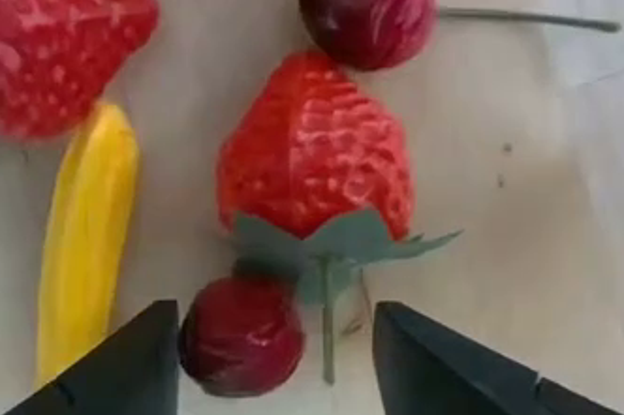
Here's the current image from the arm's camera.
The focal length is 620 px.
Before I do anything, I need to know how wide the dark cherry is.
A: 3.2 cm
B: 2.1 cm
C: 5.0 cm
D: 7.7 cm

B

How far off is the dark cherry seen at (241, 338) from the strawberry seen at (314, 154)?
A: 6.6 cm
B: 0.8 cm
C: 1.6 cm
D: 3.2 cm

D

